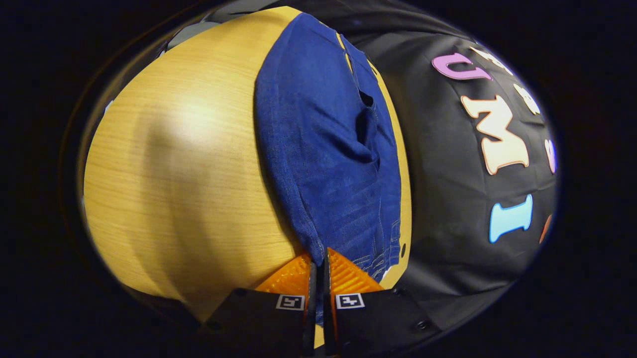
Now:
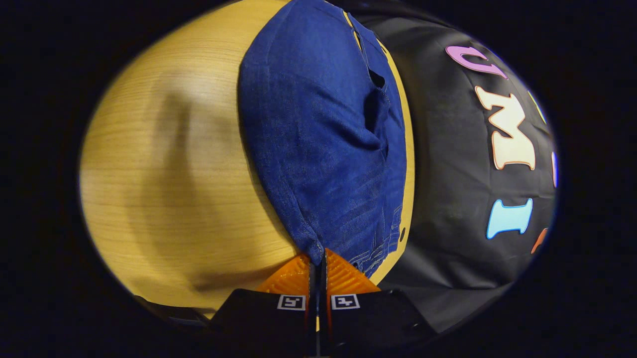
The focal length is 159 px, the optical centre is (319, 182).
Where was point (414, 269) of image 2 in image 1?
[420, 284]
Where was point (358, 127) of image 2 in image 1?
[351, 139]
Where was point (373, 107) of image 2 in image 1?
[364, 123]
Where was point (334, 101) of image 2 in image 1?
[331, 118]
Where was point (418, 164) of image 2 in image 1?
[413, 182]
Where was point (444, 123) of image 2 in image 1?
[435, 139]
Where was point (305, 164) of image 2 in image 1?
[308, 168]
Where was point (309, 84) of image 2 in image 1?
[309, 103]
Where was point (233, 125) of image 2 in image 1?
[249, 128]
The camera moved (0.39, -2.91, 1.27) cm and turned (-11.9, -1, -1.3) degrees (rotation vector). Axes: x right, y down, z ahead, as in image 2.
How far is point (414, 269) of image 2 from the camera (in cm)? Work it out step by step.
In image 1: (420, 284)
Lens distortion: too large to triangulate
Depth by eye: about 55.3 cm
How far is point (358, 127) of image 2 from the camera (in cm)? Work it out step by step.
In image 1: (351, 139)
Lens distortion: too large to triangulate
Depth by eye: about 18.5 cm
